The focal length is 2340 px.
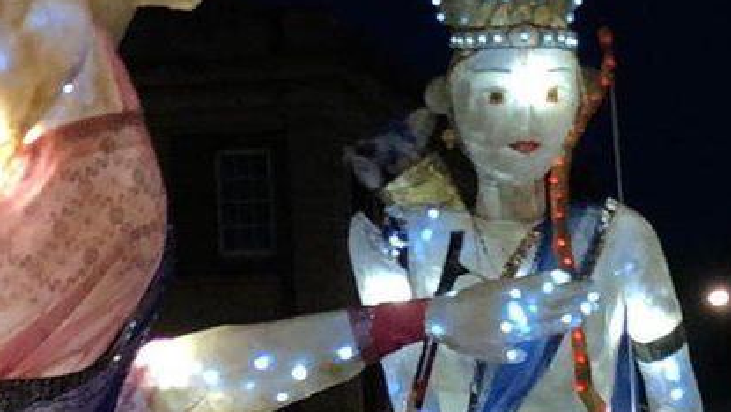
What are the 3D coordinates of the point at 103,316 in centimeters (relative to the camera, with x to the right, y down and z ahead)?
(-45, 19, 401)

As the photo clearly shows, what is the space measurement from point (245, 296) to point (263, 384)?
74.8ft

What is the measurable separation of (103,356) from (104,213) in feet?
0.82

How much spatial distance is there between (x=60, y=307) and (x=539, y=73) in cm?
304

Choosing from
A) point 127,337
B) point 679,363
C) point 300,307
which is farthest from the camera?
point 300,307

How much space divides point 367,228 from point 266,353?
2824mm

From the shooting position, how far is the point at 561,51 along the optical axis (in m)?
6.78

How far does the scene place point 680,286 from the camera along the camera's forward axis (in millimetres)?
30354

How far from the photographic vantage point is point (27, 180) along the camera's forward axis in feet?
12.9

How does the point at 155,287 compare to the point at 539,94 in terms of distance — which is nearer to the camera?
the point at 155,287

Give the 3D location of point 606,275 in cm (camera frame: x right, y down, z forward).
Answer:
(69, 20, 668)

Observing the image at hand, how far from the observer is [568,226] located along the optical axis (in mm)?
6749

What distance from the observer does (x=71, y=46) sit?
3.86 metres

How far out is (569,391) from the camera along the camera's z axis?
6589mm

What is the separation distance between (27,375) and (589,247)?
3031mm

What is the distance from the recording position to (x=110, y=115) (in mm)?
4039

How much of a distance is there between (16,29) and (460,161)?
345 centimetres

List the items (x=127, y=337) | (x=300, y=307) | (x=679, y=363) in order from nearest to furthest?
(x=127, y=337)
(x=679, y=363)
(x=300, y=307)

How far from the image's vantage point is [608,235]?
6.74 metres

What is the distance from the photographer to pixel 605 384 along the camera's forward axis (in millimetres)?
6651

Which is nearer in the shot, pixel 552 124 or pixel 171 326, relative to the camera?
pixel 552 124

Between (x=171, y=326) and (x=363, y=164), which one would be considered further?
(x=171, y=326)

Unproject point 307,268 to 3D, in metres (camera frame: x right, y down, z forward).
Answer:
(-0.67, 0.72, 26.82)
